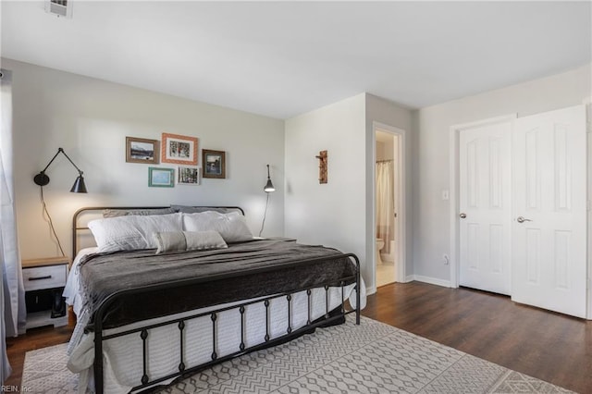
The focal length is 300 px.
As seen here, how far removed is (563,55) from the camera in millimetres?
2779

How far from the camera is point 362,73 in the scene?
316 cm

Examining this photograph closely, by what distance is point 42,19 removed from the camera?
7.35 ft

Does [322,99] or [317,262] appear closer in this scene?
[317,262]

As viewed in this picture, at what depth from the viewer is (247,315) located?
208 centimetres

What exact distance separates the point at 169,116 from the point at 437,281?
4160 millimetres

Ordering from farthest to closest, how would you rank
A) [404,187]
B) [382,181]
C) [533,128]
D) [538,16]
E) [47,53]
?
[382,181] > [404,187] > [533,128] > [47,53] > [538,16]

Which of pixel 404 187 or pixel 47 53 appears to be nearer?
pixel 47 53

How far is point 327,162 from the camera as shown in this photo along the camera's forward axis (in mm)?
4164

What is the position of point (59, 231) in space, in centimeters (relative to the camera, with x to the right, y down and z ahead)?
(-241, 35, 306)

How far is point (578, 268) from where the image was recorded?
2.94 m

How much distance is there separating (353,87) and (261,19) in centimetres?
162

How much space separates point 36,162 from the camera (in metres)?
2.95

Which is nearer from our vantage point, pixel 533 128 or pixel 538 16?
pixel 538 16

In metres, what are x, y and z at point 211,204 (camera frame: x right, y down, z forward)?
(-1.16, 0.11, 4.11)

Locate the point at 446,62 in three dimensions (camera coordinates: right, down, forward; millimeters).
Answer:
(1456, -1303, 2910)

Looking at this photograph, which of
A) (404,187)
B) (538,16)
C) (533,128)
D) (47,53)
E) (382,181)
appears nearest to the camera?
(538,16)

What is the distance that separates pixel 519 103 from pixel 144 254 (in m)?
4.25

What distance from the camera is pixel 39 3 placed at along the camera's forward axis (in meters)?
2.05

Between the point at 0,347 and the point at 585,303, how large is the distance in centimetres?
467

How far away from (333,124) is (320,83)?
2.56ft

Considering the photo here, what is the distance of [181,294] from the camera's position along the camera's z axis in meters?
1.72

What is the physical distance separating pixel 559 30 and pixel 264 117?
3.48 m
